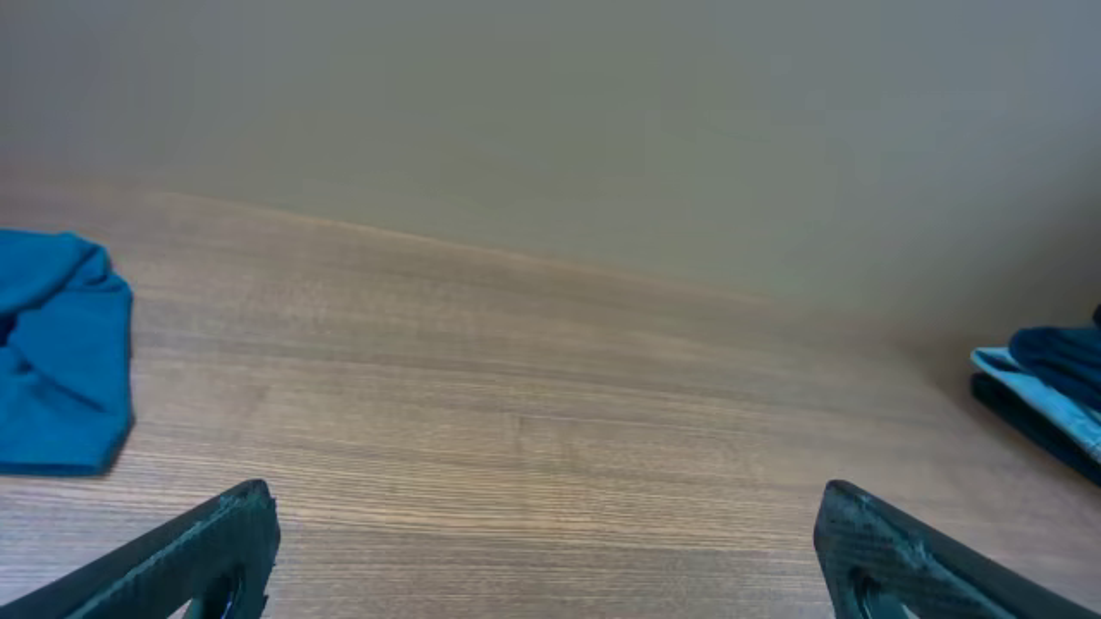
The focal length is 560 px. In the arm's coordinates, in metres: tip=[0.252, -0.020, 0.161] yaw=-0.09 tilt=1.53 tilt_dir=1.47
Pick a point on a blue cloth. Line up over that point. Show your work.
Blue cloth: at (66, 298)
Spot straight below the gripper: below the image
Offset right in the image ~ -0.281 m
Offset up in the image ~ 0.248 m
Image right, in the arm's axes = (cos(yaw), sin(yaw)) = (cos(-0.09), sin(-0.09)) = (0.996, -0.090)
Image up, in the arm's axes = (-sin(yaw), cos(yaw)) = (0.090, 0.996)
Move = offset right * image right + offset up * image up = -0.281 * (0.996, -0.090) + 0.248 * (0.090, 0.996) = (-0.258, 0.272) m
New position = tip + move = (0.252, -0.020) + (-0.258, 0.272) = (-0.006, 0.252) m
Distance to move = sqrt((-0.258)**2 + 0.272**2) = 0.375 m
Already lined up (within 0.02 m)? 0.375 >= 0.02, so no
